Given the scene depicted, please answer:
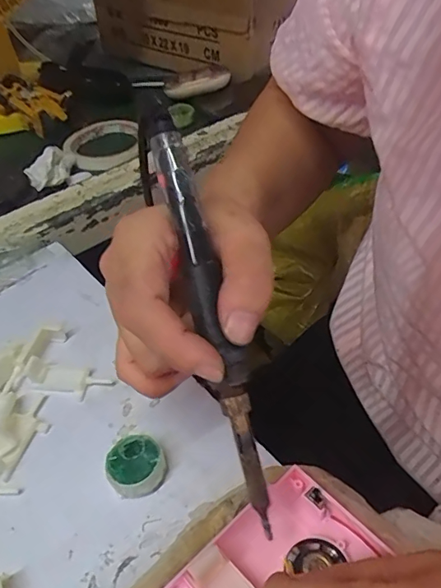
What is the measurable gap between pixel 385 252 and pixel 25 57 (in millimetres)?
630

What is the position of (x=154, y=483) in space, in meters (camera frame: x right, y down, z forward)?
(-0.038, 0.109, 0.273)

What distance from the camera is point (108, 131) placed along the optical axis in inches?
23.49

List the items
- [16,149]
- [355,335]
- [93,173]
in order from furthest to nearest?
[16,149] > [93,173] > [355,335]

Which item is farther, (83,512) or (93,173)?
(93,173)

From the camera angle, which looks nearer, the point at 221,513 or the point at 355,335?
the point at 221,513

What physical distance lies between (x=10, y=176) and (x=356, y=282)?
1.231 feet

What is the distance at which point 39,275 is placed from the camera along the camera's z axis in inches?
16.30

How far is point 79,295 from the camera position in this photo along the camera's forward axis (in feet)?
1.296

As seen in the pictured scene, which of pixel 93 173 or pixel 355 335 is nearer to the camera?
pixel 355 335

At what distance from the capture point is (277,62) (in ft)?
1.161

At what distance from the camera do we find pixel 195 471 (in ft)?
0.932

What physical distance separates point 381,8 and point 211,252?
143mm

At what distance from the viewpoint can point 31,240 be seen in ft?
1.429

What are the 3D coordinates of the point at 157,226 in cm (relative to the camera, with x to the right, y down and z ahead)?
(-2.8, -2.9, 21.3)

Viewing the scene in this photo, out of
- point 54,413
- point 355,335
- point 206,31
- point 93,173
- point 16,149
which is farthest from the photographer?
point 206,31

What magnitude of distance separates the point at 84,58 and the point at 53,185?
0.360 metres

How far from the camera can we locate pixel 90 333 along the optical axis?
0.368 meters

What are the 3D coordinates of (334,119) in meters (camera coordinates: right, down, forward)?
(0.078, -0.119, 0.338)

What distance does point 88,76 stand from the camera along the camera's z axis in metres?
0.676

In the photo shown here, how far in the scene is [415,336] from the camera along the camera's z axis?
272 millimetres

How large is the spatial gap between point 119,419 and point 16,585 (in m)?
0.106

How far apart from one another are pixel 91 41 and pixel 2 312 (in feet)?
1.870
